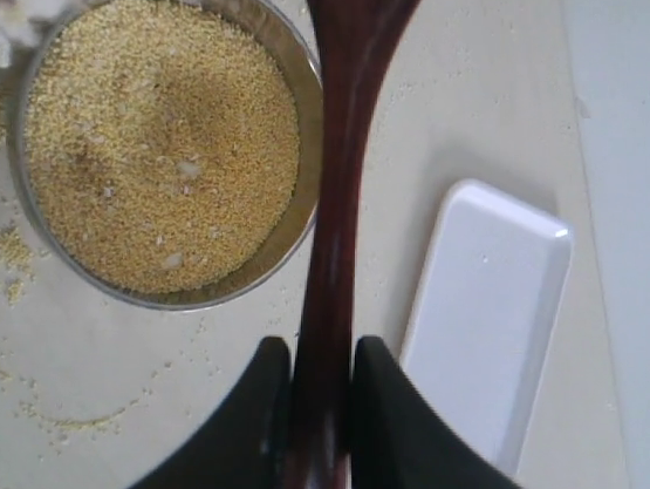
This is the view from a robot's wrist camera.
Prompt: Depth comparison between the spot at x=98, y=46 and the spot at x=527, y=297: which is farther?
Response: spot at x=527, y=297

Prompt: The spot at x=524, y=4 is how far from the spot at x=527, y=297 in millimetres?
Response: 248

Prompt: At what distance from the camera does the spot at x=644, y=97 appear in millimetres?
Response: 476

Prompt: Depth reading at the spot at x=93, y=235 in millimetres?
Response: 227

